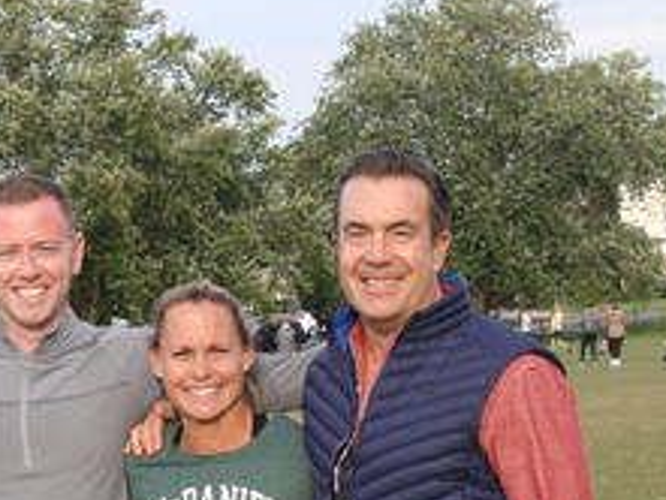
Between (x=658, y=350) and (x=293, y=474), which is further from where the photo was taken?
(x=658, y=350)

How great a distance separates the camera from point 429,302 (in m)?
3.54

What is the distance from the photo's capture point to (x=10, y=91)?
48.9m

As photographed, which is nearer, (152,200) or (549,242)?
(152,200)

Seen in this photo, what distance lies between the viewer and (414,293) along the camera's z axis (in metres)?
3.51

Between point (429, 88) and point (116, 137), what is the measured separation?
656 inches

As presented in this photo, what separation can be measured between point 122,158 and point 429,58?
17.3 metres

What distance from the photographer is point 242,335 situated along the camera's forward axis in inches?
152

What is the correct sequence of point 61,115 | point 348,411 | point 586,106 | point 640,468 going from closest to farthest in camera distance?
point 348,411
point 640,468
point 61,115
point 586,106

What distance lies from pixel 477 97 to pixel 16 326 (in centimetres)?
6105

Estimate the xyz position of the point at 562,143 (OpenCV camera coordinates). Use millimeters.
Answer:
(8535, -3978, 63330)

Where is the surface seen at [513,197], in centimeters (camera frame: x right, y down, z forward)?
(665, -192, 6215)

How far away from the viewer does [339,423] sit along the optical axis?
355cm

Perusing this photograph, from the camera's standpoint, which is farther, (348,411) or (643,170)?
(643,170)

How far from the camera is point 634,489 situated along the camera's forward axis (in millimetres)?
16743

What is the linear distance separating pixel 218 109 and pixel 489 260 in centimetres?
1332

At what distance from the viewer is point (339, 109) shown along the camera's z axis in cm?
6391

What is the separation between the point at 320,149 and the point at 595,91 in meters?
10.5

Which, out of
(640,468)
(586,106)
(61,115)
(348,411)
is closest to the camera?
(348,411)

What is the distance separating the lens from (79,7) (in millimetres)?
53320

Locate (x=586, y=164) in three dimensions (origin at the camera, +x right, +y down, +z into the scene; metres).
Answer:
(9.47, -3.19, 63.56)

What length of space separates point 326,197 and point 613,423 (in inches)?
1268

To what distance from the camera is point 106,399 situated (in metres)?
3.89
